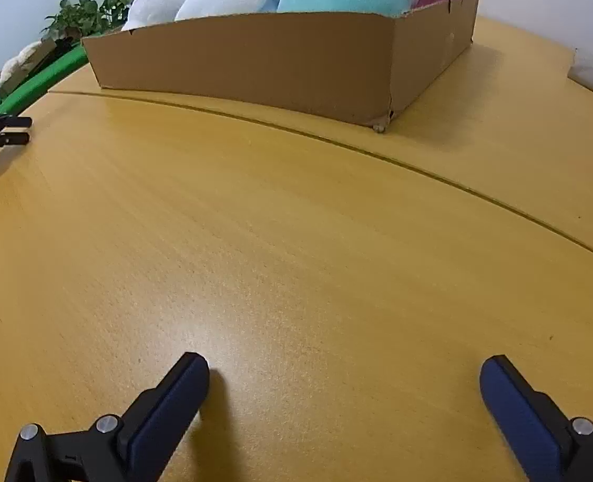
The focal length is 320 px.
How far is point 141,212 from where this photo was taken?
184 mm

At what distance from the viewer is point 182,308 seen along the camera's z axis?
0.136 m

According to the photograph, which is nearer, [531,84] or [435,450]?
[435,450]

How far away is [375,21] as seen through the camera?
5.98 inches

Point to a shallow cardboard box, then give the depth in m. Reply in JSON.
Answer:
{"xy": [262, 53], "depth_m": 0.206}

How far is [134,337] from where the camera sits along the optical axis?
0.424ft

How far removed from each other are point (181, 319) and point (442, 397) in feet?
0.360

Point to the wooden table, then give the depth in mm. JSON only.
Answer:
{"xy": [315, 237], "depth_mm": 153}

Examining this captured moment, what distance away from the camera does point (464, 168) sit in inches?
6.97

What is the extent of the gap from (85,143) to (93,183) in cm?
9.9

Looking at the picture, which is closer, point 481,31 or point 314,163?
point 314,163

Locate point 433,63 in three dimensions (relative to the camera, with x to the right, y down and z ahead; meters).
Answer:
(0.115, -0.161, 0.240)

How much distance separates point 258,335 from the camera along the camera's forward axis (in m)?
0.124

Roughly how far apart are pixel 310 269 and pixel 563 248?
0.135 meters

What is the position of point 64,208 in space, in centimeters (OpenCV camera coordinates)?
(-18.0, -2.7, 20.4)

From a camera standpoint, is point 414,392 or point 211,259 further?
point 211,259

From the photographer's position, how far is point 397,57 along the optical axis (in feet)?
0.555

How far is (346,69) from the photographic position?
187 millimetres

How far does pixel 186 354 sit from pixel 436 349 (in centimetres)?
9.1
